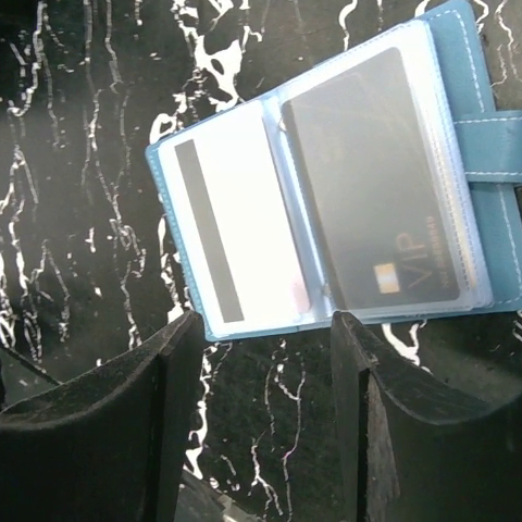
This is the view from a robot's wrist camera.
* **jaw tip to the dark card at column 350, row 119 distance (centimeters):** 7.7
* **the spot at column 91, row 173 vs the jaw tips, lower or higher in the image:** higher
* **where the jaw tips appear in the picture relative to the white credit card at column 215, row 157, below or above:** below
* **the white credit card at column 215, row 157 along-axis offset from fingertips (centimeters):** 8.6
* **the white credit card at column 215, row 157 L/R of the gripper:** left
